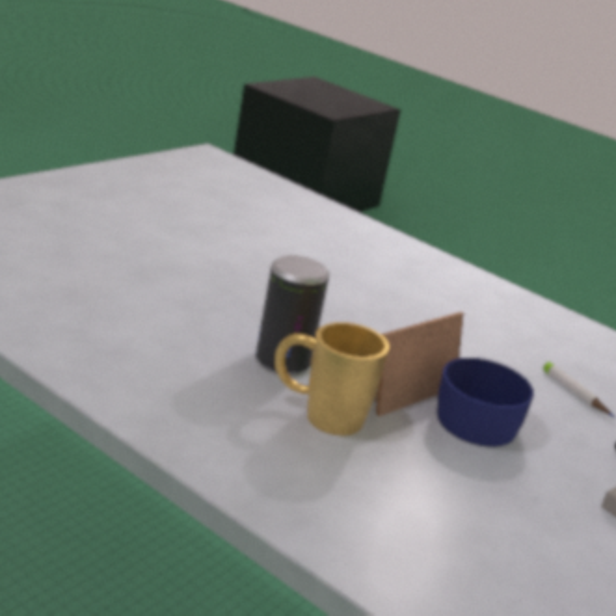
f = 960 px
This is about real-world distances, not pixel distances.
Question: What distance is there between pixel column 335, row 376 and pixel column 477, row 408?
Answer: 6.3 inches

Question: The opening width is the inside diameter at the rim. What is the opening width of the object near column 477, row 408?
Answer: 3.8 inches

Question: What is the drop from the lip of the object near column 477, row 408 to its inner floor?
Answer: 1.9 inches

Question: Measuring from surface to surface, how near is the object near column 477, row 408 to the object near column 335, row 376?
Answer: 3.0 inches

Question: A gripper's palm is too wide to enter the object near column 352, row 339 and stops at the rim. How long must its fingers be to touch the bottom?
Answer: 3.7 inches

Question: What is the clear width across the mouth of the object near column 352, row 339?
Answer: 2.6 inches

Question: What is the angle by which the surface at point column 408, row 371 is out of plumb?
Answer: 11 deg

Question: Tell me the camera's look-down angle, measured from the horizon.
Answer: 27 deg

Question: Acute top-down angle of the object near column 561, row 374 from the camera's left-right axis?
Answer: 59 deg

